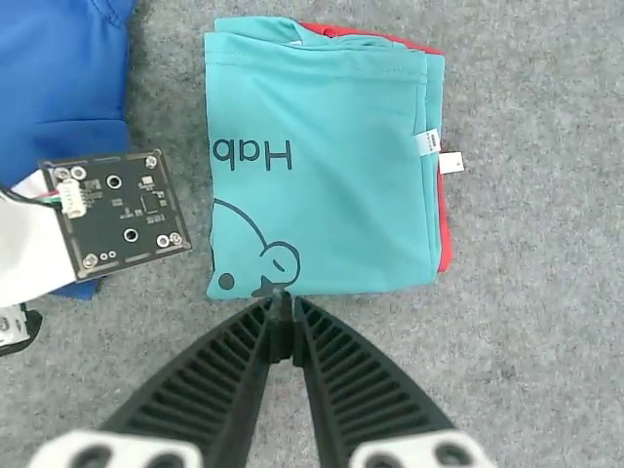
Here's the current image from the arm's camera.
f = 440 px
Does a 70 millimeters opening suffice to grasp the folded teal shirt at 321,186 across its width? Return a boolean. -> false
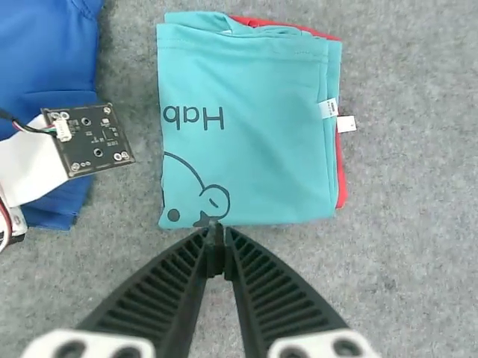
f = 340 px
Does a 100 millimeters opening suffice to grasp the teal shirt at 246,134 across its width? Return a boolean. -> false
